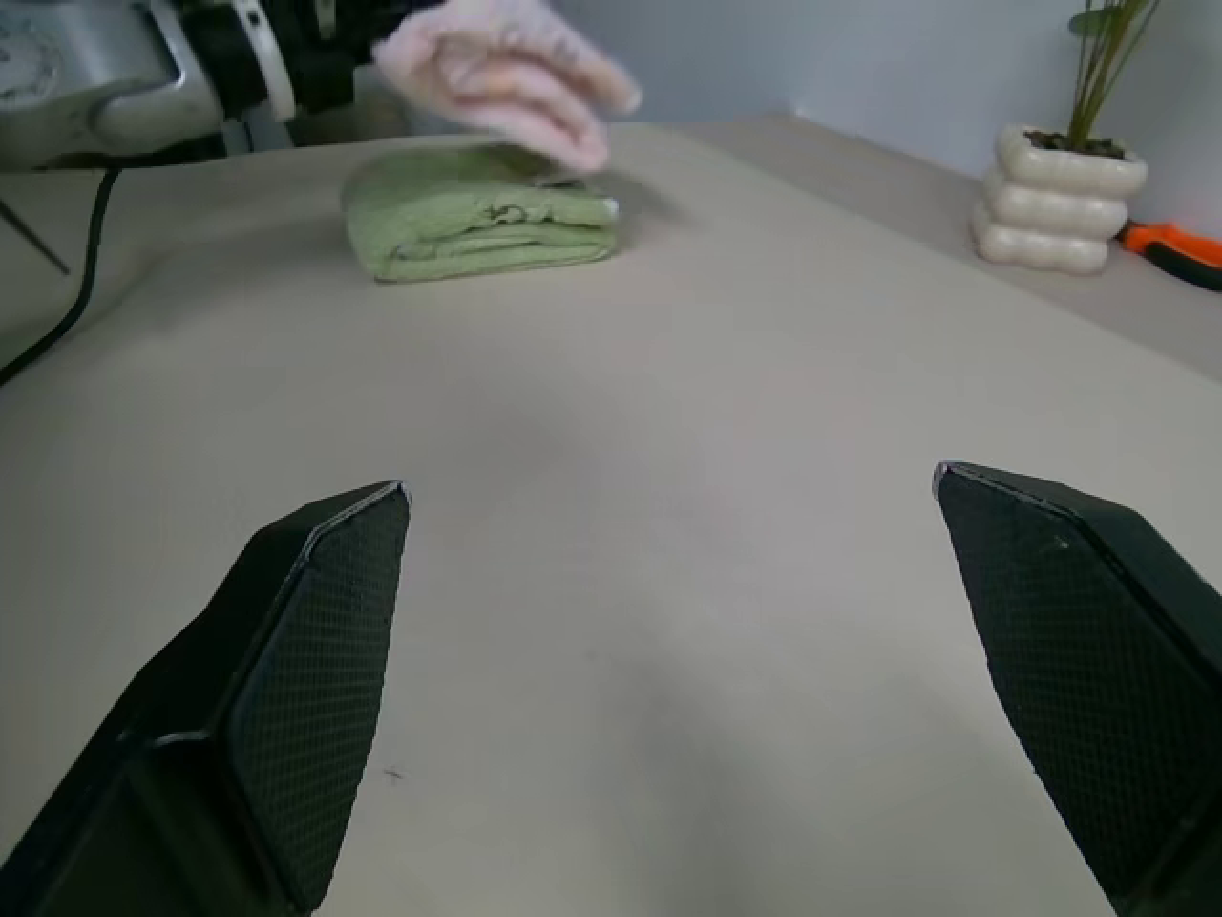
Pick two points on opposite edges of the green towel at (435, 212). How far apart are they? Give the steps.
Real size ≈ 15.8 cm
Opposite edges: (348, 223), (598, 194)
Size in the image = √((598 - 348)² + (223 - 194)²) = 252 px
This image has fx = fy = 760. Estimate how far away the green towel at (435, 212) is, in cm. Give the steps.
Depth = focal length × real size / size in the image = 760 × 15.8 / 252 = 47.7 cm
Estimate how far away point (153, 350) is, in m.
0.376
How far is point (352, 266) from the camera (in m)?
0.468
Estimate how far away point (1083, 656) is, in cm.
7.0
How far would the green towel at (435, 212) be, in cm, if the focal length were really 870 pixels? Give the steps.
Depth = focal length × real size / size in the image = 870 × 15.8 / 252 = 54.5 cm
